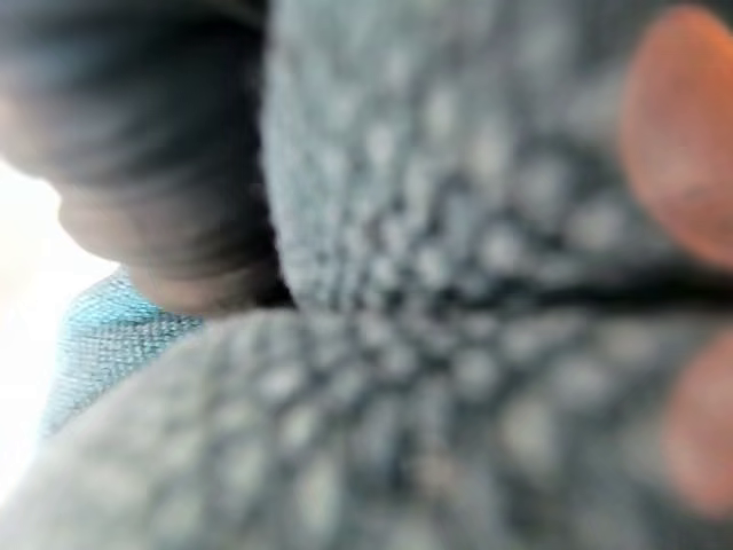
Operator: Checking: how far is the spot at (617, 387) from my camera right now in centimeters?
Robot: 4.8
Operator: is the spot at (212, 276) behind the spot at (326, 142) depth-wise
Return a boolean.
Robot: True
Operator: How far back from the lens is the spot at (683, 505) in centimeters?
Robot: 4.4
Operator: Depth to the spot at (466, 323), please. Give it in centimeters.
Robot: 6.2
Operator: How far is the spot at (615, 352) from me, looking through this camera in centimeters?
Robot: 5.0
